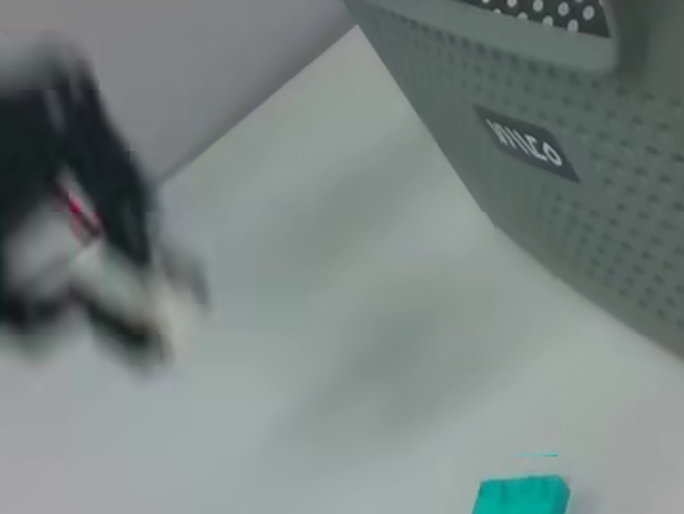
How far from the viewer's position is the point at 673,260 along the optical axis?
1.133 ft

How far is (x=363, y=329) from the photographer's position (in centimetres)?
54.2

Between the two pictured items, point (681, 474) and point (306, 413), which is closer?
point (681, 474)

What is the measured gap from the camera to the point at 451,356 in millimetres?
491

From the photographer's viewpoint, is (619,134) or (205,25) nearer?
(619,134)

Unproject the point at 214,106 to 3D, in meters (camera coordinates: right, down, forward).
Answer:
(-0.091, -0.108, 0.831)

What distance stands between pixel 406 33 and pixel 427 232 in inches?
7.17

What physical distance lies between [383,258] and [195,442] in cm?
12.9

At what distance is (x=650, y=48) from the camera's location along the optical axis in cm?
26.2

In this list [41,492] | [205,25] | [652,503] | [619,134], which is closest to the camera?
[619,134]

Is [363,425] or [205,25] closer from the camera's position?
[363,425]

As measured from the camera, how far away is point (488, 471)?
429 millimetres

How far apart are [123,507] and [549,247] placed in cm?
24.4

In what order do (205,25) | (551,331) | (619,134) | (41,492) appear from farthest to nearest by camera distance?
(205,25)
(41,492)
(551,331)
(619,134)

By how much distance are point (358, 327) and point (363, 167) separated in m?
0.142

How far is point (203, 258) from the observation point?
692 mm

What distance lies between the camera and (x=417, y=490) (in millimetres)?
443

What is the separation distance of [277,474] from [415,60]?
190 millimetres

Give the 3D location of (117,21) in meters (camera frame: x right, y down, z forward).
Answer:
(-0.150, -0.157, 0.784)

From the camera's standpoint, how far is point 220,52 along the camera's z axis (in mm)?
817

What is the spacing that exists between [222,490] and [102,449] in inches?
4.39

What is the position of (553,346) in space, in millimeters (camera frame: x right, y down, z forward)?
(84, 36, 460)

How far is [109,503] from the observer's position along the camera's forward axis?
1.830ft
